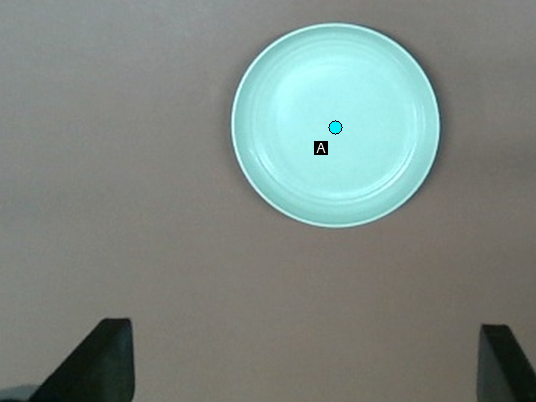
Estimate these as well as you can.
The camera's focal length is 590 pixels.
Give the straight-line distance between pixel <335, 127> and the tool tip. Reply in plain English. Around 42.7 centimetres to pixel <335, 127>.
